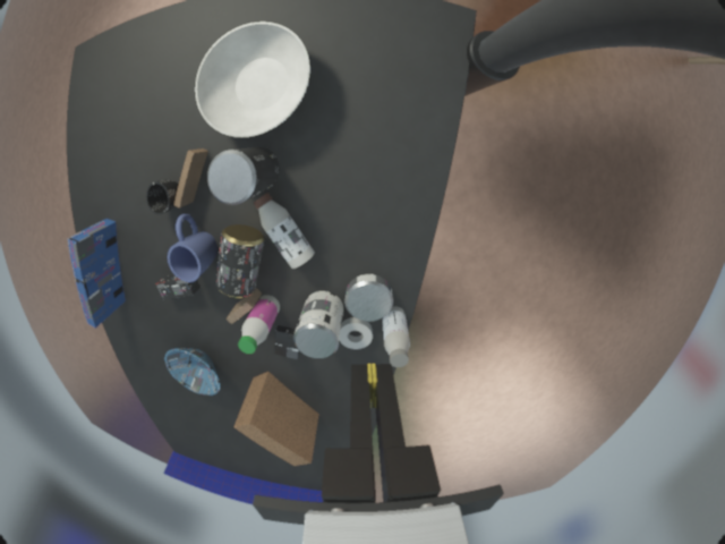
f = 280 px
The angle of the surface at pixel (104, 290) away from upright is 0 deg.
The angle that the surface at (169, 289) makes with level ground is 0 deg.
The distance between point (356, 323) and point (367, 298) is 72 mm.
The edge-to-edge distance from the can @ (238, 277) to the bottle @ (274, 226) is 11 mm.
